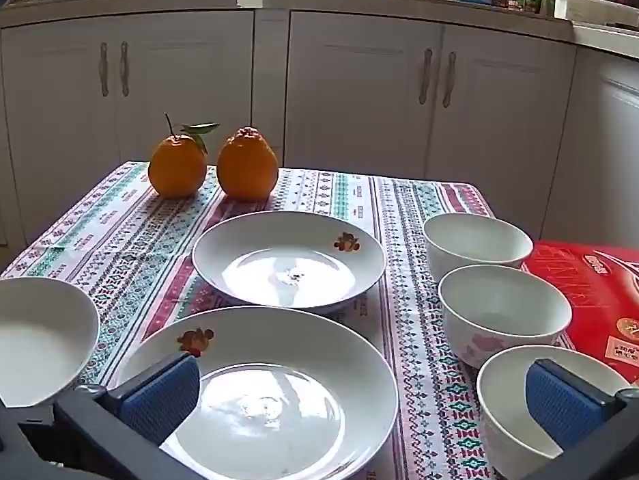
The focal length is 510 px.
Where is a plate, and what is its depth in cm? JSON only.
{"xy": [273, 258], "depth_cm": 52.0}
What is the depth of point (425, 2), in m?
1.12
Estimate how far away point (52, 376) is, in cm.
31.7
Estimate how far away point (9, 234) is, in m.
1.32
